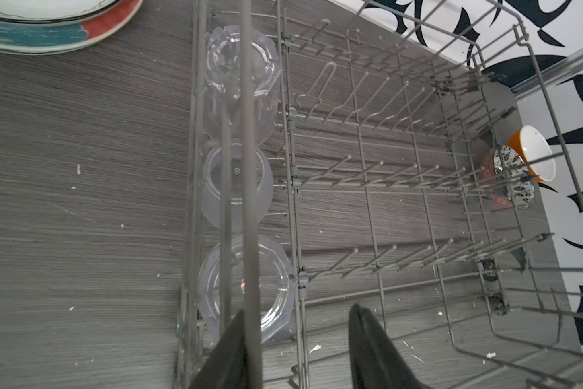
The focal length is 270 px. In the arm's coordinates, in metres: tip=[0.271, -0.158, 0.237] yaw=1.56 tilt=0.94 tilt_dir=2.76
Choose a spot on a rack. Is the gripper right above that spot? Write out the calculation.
Rack: pixel (390, 117)
Where the gripper would land: (206, 301)
Gap right in the image ≈ 0.273 m
Gap up in the image ≈ 0.270 m
Image right, in the arm's axes = (cos(yaw), sin(yaw)) = (cos(1.56), sin(1.56)) = (0.011, 1.000)
Image up, in the arm's axes = (-sin(yaw), cos(yaw)) = (-1.000, 0.011)
Move = gap right × image right + gap up × image up = 0.273 × (0.011, 1.000) + 0.270 × (-1.000, 0.011) = (-0.267, 0.276) m
Target = tip + move = (0.271, -0.158) + (-0.267, 0.276) = (0.004, 0.118) m
Distance to move = √((-0.267)² + 0.276²) = 0.384 m
Lined up (within 0.02 m)? 0.384 ≥ 0.02, so no
